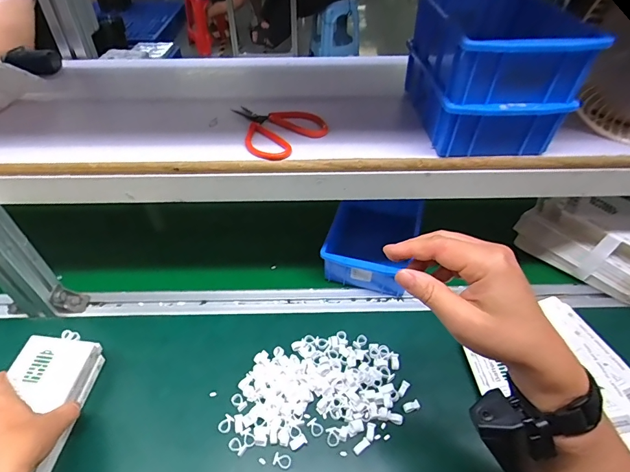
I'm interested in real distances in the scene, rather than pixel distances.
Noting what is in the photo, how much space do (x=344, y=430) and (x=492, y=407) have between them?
19.9cm

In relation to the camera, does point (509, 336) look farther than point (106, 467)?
No

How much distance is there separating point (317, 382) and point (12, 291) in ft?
1.321

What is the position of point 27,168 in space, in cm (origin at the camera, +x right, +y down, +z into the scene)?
(-31.3, -7.4, 41.3)

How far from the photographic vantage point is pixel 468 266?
271 mm

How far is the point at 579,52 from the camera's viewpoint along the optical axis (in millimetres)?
306

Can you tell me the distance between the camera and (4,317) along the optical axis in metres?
0.532

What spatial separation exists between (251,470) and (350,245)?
41.6 centimetres

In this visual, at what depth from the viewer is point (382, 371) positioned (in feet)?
1.566

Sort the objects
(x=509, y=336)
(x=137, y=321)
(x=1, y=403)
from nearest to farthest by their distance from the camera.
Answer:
(x=509, y=336) < (x=1, y=403) < (x=137, y=321)

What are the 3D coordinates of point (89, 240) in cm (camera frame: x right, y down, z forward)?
(-50.4, 0.9, 85.4)

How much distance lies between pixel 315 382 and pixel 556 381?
0.873ft

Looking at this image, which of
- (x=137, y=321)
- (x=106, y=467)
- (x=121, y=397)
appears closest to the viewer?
(x=106, y=467)

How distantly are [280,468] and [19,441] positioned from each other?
24.1 cm

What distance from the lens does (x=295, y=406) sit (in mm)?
444

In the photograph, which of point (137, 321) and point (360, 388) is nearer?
point (360, 388)

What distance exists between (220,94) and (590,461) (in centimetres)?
64.7

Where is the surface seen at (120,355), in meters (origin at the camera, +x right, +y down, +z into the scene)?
(-0.256, 0.157, 0.505)

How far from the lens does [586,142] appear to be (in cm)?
43.9

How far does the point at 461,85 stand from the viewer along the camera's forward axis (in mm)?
362

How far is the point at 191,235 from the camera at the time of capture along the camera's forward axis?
88.7 centimetres

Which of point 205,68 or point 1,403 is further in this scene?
point 205,68

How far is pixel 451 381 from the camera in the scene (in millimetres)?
464
